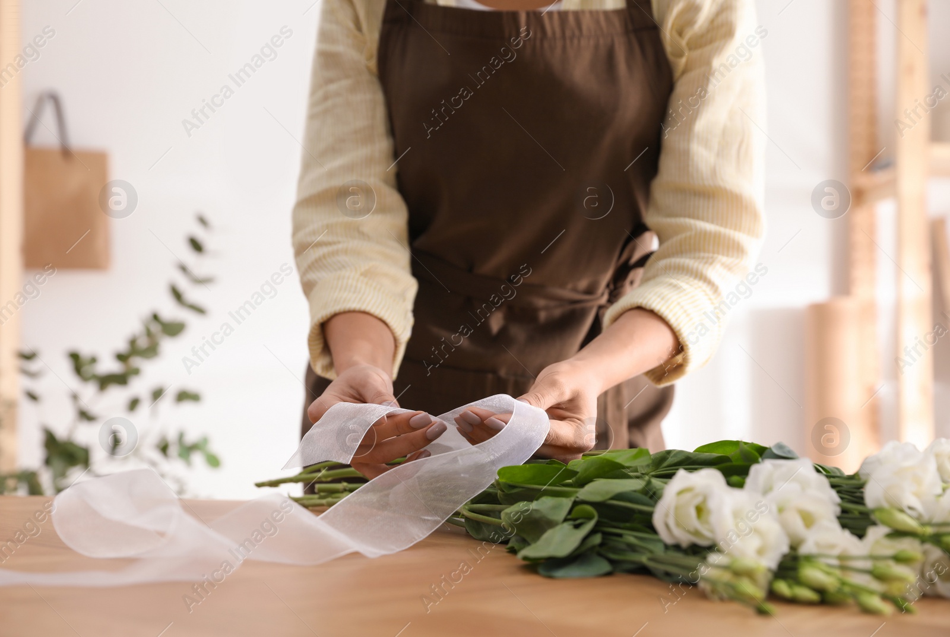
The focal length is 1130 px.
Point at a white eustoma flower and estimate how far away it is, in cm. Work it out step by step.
Position in the image: (795, 494)
Edge pixels: (753, 464), (834, 521)
Span in the image = √((834 - 753)² + (521 - 464)²) = 99 px
True span ≈ 6.6 cm
Depth = focal length × true span / span in the image = 1130 × 6.6 / 99 = 75.3 cm
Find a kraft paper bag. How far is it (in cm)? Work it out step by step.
Position in the image: (63, 201)
Edge pixels: (47, 93), (72, 266)
Span in the image = √((72 - 47)² + (266 - 93)²) = 175 px
True span ≈ 37.4 cm
Depth = focal length × true span / span in the image = 1130 × 37.4 / 175 = 241.5 cm
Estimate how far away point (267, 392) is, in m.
2.483
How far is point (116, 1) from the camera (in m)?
2.459
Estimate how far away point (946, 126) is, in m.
2.334
